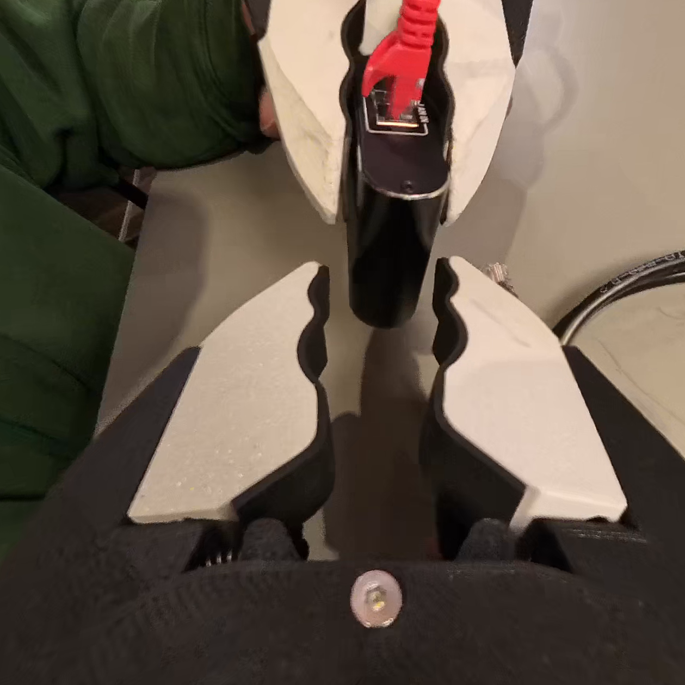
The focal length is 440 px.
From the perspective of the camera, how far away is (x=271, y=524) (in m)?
0.065

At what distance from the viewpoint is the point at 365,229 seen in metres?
0.110

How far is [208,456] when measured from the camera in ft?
0.247

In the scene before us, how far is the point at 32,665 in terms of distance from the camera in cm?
5.6

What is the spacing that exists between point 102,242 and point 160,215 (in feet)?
0.150

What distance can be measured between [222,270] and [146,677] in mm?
252

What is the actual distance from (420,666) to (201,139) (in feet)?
1.121

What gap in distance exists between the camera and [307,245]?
0.250 metres

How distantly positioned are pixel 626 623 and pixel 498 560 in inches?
0.58

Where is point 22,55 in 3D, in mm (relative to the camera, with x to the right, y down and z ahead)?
(-214, -196, 300)

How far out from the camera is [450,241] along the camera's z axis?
0.199 m

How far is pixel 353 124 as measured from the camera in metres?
0.116

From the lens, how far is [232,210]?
0.990ft

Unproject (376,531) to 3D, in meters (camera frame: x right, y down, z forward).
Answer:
(0.014, 0.069, 0.172)

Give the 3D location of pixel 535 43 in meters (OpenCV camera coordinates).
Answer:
(0.105, -0.163, 0.211)

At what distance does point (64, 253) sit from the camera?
29.8 cm
